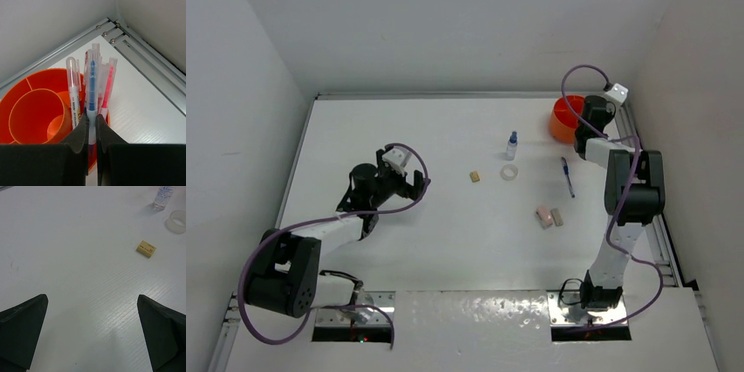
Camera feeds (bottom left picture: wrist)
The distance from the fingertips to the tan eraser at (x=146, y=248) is 19.6 centimeters.
